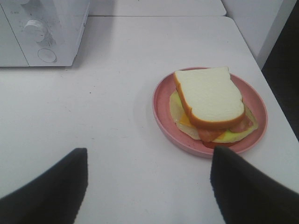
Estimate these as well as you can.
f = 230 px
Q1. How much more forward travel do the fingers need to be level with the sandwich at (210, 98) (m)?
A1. The sandwich at (210, 98) is 0.280 m ahead.

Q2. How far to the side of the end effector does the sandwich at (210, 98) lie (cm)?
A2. From here, 11.2 cm to the right.

